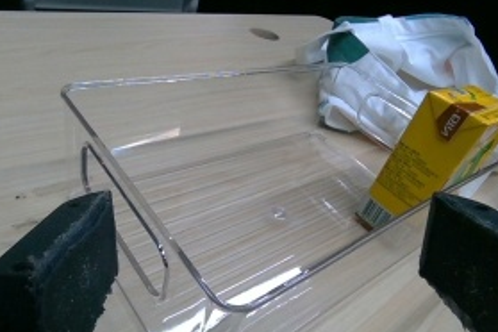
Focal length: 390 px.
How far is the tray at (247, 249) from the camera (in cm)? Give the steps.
Physical span: about 18.1 cm
Opposite edges: (168, 77), (314, 320)
Span in the image = sqrt((314 - 168)^2 + (320 - 77)^2) = 283 px
Depth = focal length * physical span / span in the image = 390 * 18.1 / 283 = 24.9 cm
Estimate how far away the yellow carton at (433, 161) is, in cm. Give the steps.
Physical span: about 4.4 cm
Opposite edges: (402, 137), (457, 180)
Span in the image = sqrt((457 - 402)^2 + (180 - 137)^2) = 70 px
Depth = focal length * physical span / span in the image = 390 * 4.4 / 70 = 24.5 cm
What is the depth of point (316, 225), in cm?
29.7
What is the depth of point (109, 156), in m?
0.178
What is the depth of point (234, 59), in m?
0.502
